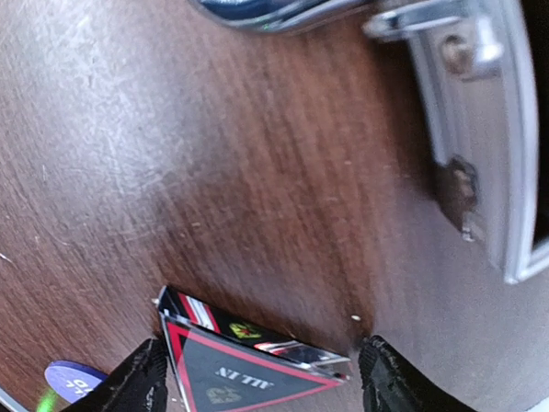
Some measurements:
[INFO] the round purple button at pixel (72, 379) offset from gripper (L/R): Left: 8.4 centimeters.
